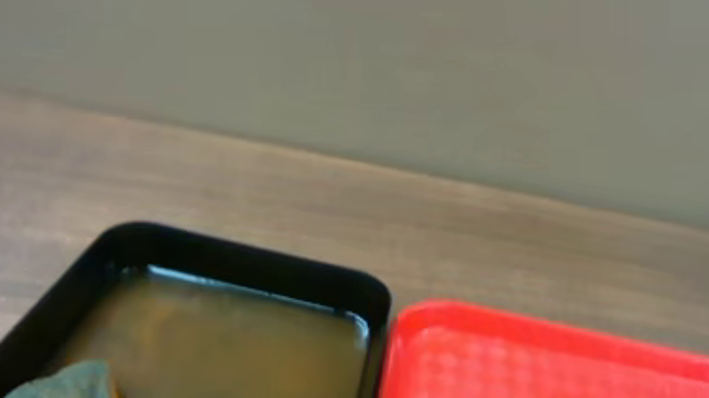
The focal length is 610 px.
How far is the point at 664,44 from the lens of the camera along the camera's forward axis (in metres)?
0.526

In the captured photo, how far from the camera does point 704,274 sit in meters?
0.544

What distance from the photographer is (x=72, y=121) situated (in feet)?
1.887

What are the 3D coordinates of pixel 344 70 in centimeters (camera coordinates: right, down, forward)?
(-0.7, -11.4, 56.4)

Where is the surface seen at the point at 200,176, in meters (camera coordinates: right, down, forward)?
(-0.127, -0.018, 0.538)

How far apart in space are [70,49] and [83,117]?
0.058 meters

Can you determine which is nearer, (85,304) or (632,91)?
(85,304)

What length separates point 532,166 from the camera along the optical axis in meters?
0.601

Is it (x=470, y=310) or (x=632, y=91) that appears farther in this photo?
(x=632, y=91)

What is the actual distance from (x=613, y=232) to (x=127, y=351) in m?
0.446

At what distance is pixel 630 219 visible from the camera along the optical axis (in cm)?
60.8

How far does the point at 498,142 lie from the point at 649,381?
0.270 meters

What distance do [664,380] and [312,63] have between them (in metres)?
0.392

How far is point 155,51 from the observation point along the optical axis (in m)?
0.570

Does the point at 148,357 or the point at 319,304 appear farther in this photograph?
the point at 319,304

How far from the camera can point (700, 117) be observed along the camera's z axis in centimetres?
55.9

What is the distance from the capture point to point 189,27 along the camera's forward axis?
556 millimetres

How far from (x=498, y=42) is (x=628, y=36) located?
115 mm

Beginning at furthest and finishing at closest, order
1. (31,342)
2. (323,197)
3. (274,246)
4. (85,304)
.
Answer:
(323,197), (274,246), (85,304), (31,342)

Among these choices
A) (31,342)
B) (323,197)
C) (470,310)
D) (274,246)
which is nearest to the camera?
(31,342)

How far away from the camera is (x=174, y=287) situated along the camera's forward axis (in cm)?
41.2

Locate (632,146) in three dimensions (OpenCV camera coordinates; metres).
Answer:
(0.275, -0.053, 0.581)

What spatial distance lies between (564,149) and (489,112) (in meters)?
0.087
